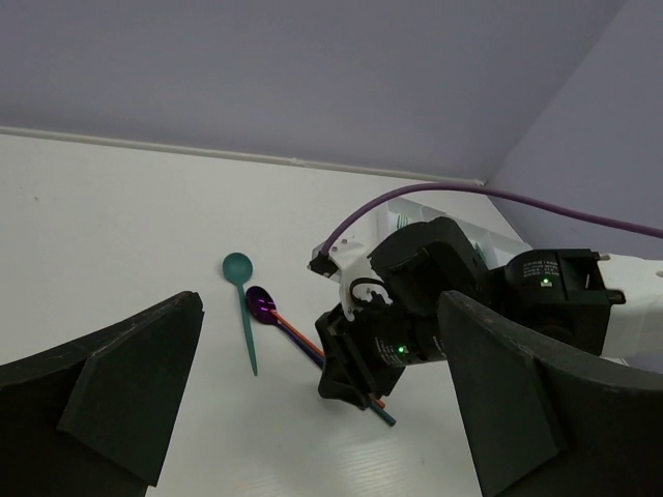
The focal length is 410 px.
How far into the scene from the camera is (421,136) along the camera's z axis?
88.6 cm

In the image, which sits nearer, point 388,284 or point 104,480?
point 104,480

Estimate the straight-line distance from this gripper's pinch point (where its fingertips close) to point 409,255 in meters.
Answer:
0.147

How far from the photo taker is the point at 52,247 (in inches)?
18.77

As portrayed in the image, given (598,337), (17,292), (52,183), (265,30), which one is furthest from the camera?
(265,30)

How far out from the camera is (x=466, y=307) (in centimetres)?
12.3

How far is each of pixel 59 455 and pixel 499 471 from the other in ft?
0.312

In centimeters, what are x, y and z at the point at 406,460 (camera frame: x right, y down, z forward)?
(8.1, 23.2, 45.4)

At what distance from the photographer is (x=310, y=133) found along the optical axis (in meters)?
0.796

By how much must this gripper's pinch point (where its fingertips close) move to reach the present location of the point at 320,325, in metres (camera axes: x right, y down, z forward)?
(-0.007, 0.050, 0.230)

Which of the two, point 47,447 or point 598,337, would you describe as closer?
point 47,447

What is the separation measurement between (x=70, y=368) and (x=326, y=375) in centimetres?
35.9

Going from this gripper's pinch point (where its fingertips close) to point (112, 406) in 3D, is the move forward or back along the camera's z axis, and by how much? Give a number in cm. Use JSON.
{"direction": "back", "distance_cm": 5.5}

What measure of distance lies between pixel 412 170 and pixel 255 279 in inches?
21.73

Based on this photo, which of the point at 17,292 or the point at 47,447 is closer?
the point at 47,447

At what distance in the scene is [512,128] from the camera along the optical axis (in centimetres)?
95.1

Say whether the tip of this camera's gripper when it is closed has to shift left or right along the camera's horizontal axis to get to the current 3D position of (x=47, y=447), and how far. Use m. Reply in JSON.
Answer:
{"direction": "left", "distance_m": 0.047}

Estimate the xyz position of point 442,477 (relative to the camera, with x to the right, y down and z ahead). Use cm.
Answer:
(12.2, 25.2, 45.3)

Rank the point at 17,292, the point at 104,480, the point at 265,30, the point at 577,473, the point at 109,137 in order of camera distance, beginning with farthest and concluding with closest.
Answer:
the point at 109,137, the point at 265,30, the point at 17,292, the point at 104,480, the point at 577,473

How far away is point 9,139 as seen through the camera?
1.877 feet

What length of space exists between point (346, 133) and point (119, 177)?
1.414 ft

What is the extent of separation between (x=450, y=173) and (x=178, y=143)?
2.081ft

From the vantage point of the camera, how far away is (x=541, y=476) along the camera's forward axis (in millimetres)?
77

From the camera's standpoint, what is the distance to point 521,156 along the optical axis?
0.984 metres

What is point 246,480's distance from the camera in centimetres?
38.2

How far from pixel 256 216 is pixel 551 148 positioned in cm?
69.8

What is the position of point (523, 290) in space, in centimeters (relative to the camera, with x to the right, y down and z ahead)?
(13.6, 2.6, 28.9)
